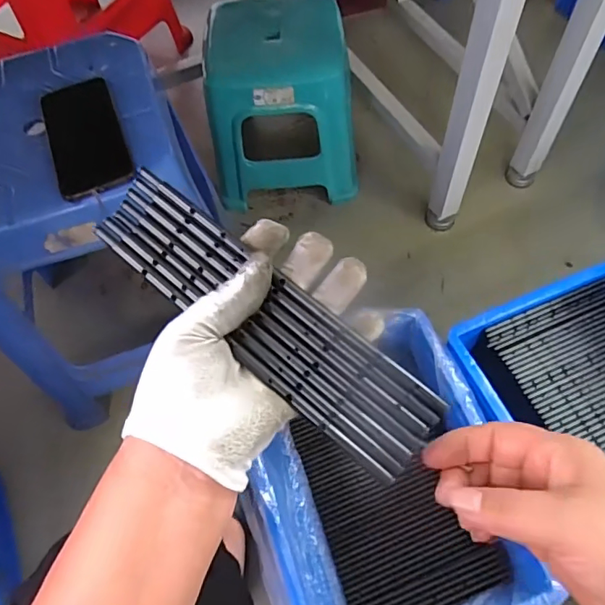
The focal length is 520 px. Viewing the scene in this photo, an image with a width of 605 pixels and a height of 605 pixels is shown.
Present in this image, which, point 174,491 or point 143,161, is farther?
point 143,161

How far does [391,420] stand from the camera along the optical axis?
0.282m

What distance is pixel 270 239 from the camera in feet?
0.981

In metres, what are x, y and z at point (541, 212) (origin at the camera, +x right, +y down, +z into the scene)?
(0.470, -0.177, 1.019)

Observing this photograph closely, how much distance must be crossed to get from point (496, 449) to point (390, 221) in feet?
2.517

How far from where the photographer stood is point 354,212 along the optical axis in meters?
1.017

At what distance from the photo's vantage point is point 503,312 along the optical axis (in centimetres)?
79.5

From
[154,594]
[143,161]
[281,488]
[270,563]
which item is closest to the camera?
[154,594]

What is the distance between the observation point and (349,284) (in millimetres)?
292

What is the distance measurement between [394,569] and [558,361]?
0.377 meters

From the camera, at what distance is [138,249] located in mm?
311

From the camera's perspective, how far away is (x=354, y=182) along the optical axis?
1.007 m

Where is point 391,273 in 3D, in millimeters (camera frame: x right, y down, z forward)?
(163, -53, 945)

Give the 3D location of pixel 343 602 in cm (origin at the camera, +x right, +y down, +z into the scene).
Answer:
(5.5, 40.1, 69.3)

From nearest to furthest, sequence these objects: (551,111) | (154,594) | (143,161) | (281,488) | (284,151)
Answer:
(154,594), (143,161), (281,488), (551,111), (284,151)

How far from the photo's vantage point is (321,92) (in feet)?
2.746

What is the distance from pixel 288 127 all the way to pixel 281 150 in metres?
0.055

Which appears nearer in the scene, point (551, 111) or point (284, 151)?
point (551, 111)

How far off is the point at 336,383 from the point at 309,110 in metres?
0.685

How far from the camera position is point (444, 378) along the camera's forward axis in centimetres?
73.1

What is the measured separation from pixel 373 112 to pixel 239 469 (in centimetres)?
98.0

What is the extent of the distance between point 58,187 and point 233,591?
15.79 inches

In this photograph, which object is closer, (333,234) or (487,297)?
(487,297)
